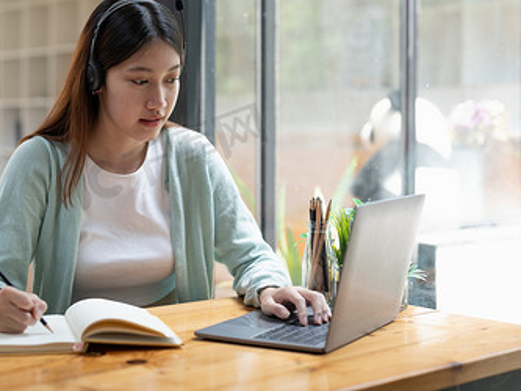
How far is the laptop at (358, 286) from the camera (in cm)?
139.1
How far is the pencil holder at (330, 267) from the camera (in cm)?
173.7
